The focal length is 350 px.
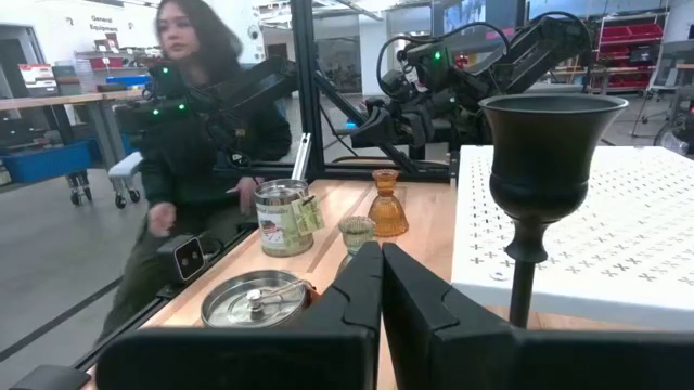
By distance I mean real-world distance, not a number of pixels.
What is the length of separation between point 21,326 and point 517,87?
7.594 ft

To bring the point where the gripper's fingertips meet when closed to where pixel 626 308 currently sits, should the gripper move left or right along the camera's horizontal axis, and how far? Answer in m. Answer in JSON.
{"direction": "right", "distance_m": 0.117}

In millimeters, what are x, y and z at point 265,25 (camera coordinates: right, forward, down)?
(-941, 4057, -1988)

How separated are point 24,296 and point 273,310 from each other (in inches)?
97.03

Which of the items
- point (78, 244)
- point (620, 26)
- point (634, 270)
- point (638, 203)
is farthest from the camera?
point (620, 26)

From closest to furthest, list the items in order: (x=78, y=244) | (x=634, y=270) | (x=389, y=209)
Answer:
1. (x=634, y=270)
2. (x=389, y=209)
3. (x=78, y=244)

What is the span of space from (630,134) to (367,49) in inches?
110.47

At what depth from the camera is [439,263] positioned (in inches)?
17.77

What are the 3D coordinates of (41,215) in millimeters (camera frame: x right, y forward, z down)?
(-2683, 3080, 153)

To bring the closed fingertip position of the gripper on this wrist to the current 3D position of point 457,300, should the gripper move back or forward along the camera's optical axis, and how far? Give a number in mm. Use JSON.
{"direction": "back", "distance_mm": 41}

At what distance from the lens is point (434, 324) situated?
0.197ft

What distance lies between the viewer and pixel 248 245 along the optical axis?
1.727ft

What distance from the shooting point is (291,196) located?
467 millimetres

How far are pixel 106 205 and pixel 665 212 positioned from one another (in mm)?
3809

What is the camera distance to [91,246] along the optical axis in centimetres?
247.7

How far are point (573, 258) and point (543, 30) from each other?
639 mm

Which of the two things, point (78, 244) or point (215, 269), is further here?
point (78, 244)

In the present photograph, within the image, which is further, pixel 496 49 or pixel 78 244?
pixel 78 244

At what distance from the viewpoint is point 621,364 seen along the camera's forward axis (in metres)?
0.036

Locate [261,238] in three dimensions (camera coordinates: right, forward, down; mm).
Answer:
(-120, 500, 58)

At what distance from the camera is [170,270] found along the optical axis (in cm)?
41.7

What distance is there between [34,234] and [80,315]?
4.743 feet

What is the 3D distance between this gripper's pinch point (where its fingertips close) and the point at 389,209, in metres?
0.428

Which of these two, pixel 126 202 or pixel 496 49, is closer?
pixel 496 49

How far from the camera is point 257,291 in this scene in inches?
10.41

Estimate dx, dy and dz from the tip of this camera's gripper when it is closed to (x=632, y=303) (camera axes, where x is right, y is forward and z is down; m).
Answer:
(0.119, 0.049, 0.030)

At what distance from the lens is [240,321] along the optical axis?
0.246 meters
